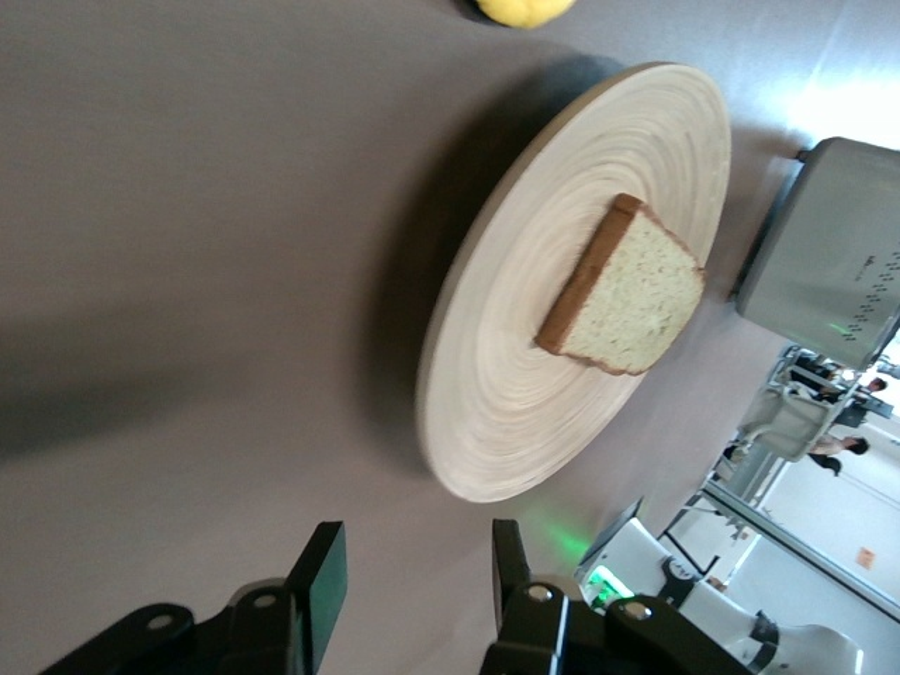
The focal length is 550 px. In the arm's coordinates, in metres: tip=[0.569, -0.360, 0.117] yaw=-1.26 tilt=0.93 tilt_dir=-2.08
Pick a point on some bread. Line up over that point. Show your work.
Bread: pixel (633, 291)
Going straight down, the gripper lands at: (237, 358)
Gap right in the image ≈ 0.239 m
Gap up in the image ≈ -0.058 m (measured in the arm's xy plane; from this camera angle, the point appears above the landing spot)
Image right, in the arm's axes = (cos(yaw), sin(yaw)) = (cos(-1.26), sin(-1.26)) = (0.306, -0.952)
Image up, in the arm's axes = (-sin(yaw), cos(yaw)) = (0.952, 0.306)
Move = gap right * image right + gap up * image up = 0.239 * (0.306, -0.952) + (-0.058) * (0.952, 0.306) = (0.018, -0.245) m
Target = tip + move = (0.569, -0.360) + (0.018, -0.245) = (0.587, -0.605) m
Length of the move = sqrt(0.018^2 + (-0.245)^2) = 0.246 m
Lined up before moving (within 0.02 m)? 0.246 >= 0.02, so no
